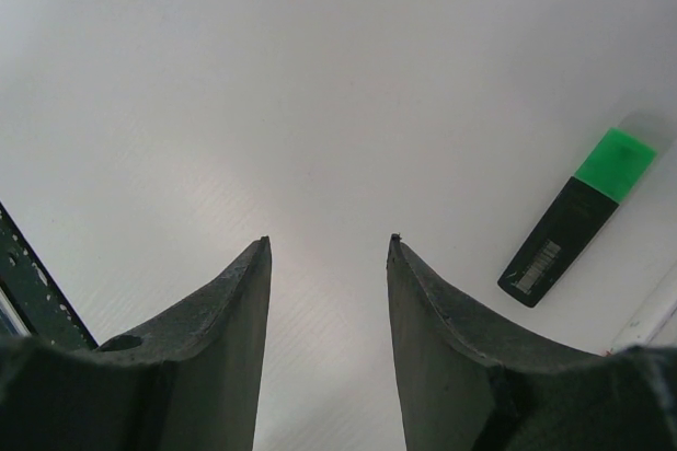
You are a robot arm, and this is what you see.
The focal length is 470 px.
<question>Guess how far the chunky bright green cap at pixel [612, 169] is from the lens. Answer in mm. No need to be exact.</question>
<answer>Approximately 245 mm.</answer>
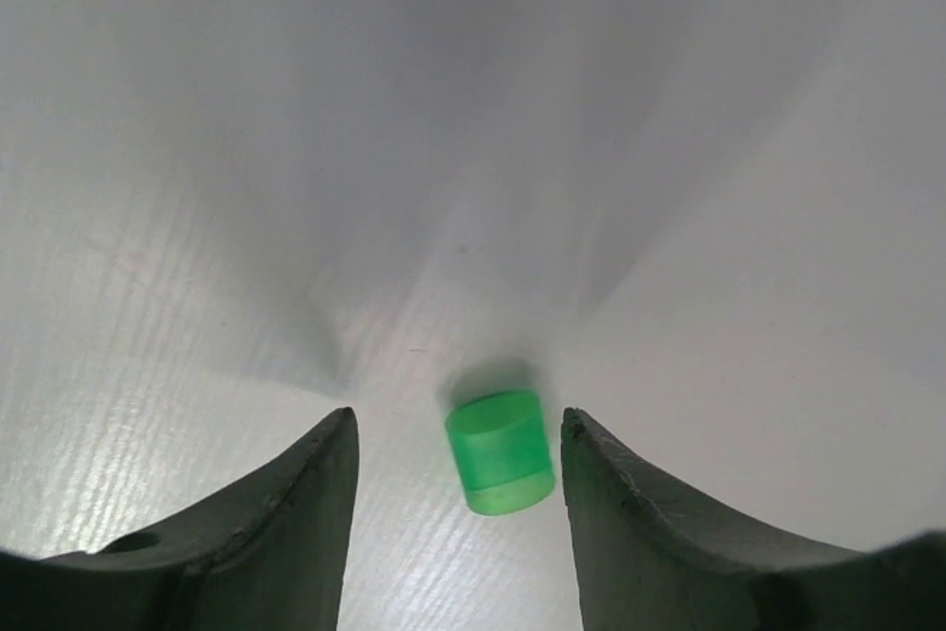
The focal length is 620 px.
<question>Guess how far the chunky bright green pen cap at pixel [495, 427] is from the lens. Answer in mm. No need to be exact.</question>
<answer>Approximately 159 mm.</answer>
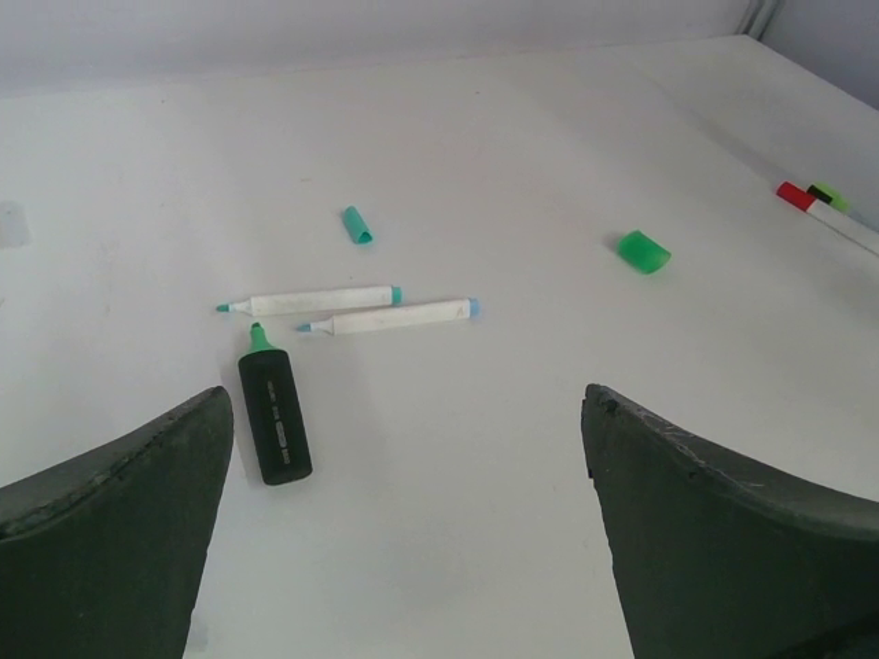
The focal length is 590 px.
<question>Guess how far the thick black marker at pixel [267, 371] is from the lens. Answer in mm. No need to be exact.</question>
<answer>Approximately 311 mm.</answer>
